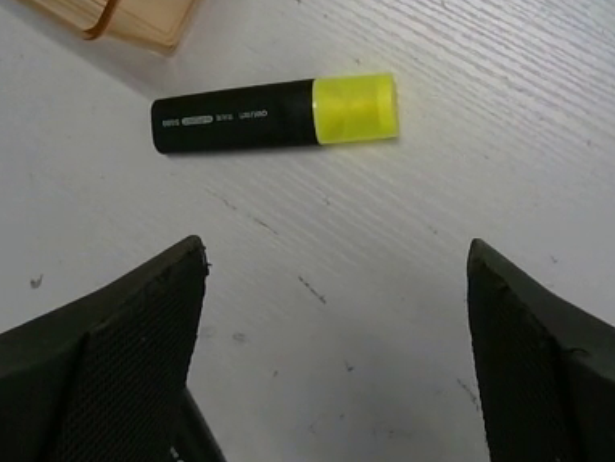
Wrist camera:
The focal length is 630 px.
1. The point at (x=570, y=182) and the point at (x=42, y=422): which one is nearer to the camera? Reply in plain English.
In the depth comparison of the point at (x=570, y=182) and the point at (x=42, y=422), the closer one is the point at (x=42, y=422).
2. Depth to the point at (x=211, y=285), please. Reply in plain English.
The point at (x=211, y=285) sits 0.288 m from the camera.
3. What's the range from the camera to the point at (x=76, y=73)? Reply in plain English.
The distance from the camera to the point at (x=76, y=73) is 0.292 m.
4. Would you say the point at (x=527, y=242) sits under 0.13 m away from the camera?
nope
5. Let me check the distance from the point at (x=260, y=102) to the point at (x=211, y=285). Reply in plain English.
In the real scene, the point at (x=260, y=102) and the point at (x=211, y=285) are separated by 0.086 m, point to point.
